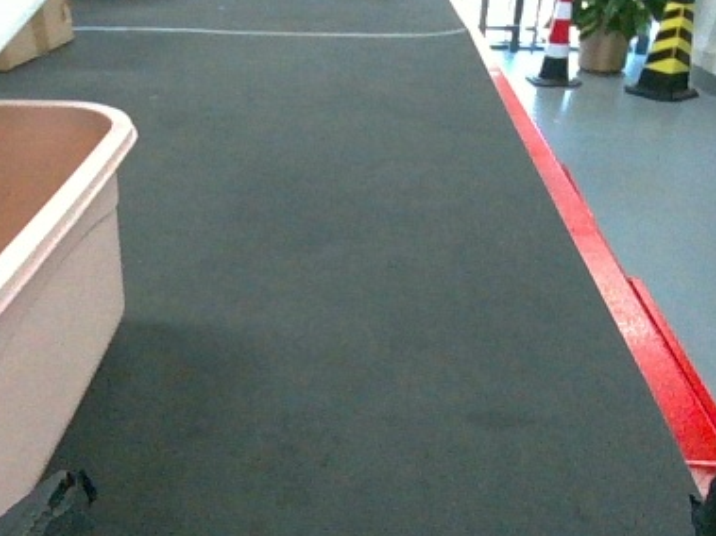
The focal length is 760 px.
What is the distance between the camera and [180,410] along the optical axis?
0.450 metres

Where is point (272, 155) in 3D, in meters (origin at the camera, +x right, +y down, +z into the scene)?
(-0.098, -0.128, 0.878)

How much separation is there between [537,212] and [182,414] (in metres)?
0.440

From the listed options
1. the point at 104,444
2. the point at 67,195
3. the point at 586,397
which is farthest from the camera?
the point at 586,397

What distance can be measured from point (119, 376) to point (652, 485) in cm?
32.4

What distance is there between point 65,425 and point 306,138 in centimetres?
58.8

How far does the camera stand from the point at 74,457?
0.409 metres

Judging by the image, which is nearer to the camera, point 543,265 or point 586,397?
point 586,397

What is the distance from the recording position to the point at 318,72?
1227 millimetres

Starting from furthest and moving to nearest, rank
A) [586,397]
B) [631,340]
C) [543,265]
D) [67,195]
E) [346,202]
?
[346,202] > [543,265] > [631,340] > [586,397] > [67,195]

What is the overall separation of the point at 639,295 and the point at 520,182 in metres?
0.257

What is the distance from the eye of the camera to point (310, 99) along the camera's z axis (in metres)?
1.090

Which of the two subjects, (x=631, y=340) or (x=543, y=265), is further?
(x=543, y=265)

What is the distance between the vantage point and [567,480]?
0.410 m

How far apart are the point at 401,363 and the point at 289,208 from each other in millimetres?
283

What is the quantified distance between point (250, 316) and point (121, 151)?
0.568ft

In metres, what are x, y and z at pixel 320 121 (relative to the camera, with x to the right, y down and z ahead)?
(-0.050, -0.188, 0.992)

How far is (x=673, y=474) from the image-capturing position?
418 millimetres

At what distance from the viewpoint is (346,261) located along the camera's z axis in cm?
64.2

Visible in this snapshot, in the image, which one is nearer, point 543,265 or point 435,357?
point 435,357

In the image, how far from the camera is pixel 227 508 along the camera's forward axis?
382mm

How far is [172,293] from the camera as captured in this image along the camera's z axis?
58.2 cm

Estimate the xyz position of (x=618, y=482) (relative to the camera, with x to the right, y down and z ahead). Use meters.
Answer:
(0.141, 0.117, 0.410)
